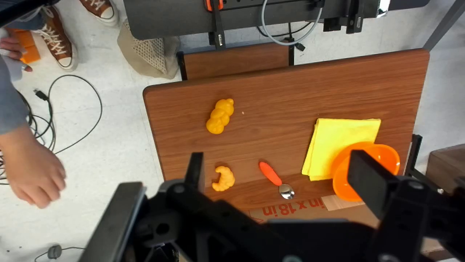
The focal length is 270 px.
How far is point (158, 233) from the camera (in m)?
0.11
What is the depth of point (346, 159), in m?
0.65
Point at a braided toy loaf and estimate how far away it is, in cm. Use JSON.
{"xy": [220, 116], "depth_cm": 54.2}
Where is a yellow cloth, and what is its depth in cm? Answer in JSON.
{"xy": [335, 145], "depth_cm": 64.1}
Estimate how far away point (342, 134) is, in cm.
63.0
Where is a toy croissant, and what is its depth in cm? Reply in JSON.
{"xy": [228, 179], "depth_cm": 62.7}
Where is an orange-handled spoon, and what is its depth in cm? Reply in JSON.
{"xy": [274, 177], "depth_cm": 65.1}
